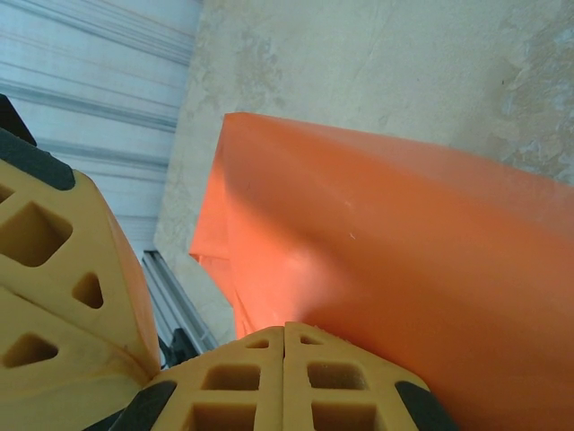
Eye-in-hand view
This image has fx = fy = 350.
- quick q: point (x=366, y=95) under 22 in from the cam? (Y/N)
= Y
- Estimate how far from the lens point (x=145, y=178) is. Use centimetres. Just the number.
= 63
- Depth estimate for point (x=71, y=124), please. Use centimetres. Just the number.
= 54
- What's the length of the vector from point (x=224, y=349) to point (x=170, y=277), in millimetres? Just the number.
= 552
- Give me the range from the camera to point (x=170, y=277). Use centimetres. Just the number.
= 59
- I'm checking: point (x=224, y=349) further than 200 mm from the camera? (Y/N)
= N
